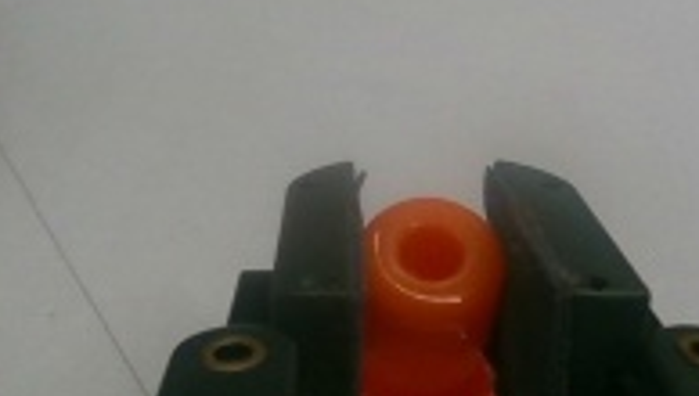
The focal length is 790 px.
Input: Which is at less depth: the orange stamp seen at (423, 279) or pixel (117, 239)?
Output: The orange stamp seen at (423, 279) is in front.
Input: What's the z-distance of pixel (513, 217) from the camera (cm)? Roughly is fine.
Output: 9 cm or so.
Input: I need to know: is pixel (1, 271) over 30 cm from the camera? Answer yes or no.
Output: no
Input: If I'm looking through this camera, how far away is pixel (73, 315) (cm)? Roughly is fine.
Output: I'd estimate 16 cm.
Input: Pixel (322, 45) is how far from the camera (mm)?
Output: 221 mm.
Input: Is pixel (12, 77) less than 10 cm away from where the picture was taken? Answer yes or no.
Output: no
